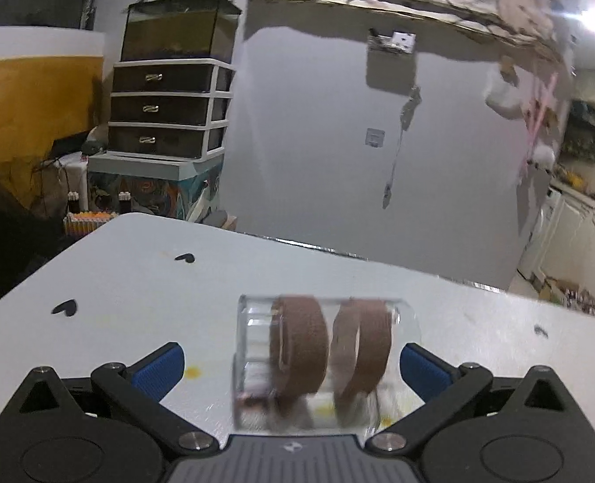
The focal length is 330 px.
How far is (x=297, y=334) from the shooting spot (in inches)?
8.17

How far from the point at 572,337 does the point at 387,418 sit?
1.239 ft

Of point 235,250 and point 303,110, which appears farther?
point 303,110

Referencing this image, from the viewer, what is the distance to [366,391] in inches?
8.68

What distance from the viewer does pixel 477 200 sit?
37.68 inches

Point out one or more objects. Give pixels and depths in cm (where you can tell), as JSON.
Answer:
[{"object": "white table", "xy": [117, 283], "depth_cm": 32.1}, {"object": "clear glass cup", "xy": [255, 359]}]

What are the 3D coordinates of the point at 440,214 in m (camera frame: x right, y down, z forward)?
(0.463, -0.094, 0.997)

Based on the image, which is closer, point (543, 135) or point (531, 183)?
point (543, 135)

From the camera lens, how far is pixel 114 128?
31.74 inches

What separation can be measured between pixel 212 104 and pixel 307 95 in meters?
0.289

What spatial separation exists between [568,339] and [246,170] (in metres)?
0.962

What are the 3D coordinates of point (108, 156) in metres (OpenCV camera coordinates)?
(-0.524, -0.248, 0.792)

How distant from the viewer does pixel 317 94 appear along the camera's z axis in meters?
0.915

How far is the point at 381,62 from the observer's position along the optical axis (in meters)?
0.846

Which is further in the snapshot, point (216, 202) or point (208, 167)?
point (216, 202)

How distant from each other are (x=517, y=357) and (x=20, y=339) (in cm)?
52.7

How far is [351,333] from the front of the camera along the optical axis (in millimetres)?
219

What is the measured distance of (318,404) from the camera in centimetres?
23.0
